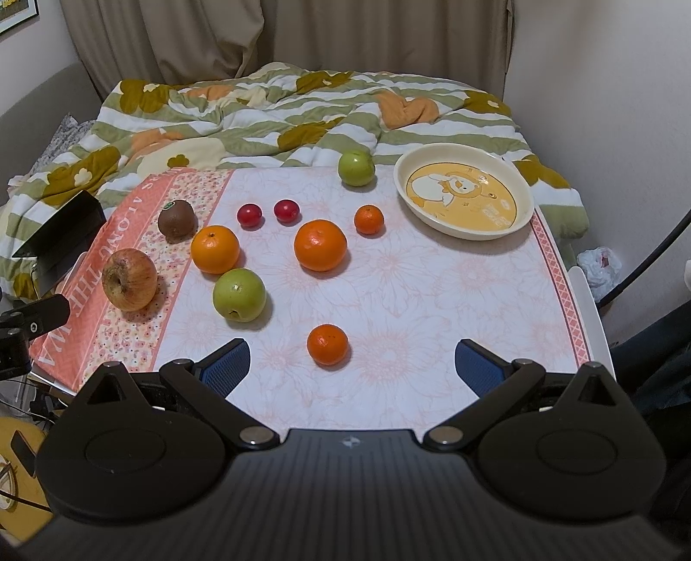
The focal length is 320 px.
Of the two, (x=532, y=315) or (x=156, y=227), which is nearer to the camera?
(x=532, y=315)

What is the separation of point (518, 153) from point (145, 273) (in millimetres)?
933

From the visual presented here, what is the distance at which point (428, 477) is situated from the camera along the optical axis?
0.148ft

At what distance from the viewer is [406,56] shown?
1.273 metres

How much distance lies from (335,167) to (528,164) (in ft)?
1.545

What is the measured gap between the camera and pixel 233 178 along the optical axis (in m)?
0.477

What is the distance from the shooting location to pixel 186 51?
1.091 metres

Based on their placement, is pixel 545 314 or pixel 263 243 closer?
pixel 545 314

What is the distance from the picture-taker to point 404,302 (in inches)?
13.20

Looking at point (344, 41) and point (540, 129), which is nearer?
point (540, 129)

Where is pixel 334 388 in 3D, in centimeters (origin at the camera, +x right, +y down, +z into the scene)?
(-1.5, 10.9, 27.9)

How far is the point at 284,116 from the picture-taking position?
0.978 meters

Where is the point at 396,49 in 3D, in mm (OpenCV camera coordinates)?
(213, -1017, 1241)

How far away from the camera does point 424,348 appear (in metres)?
0.303

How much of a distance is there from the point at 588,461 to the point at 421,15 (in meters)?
1.590

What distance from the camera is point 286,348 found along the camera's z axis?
1.000ft

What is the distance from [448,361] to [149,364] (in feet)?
1.021

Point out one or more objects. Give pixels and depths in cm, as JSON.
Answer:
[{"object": "worktop", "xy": [432, 302], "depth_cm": 33.4}, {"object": "scruffy red apple", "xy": [129, 279], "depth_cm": 28.8}, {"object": "cream dish", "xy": [464, 196], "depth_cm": 43.0}]
